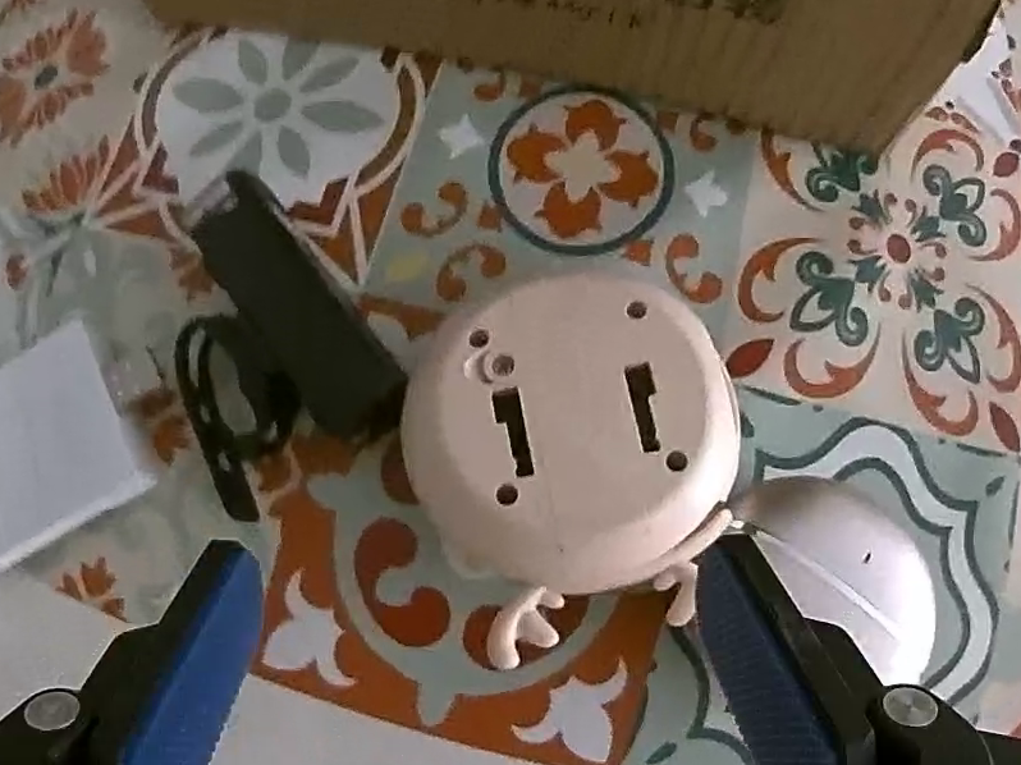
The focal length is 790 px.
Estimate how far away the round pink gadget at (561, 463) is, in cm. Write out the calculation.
Physical size ≈ 6.6 cm
Opposite edges: (419, 499), (738, 419)
Apparent size = √((738 - 419)² + (499 - 419)²) = 329 px
Distance = focal length · physical size / apparent size = 790 · 6.6 / 329 = 15.8 cm
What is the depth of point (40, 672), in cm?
17.5
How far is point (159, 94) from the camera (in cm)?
22.3
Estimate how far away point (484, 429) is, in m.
0.154
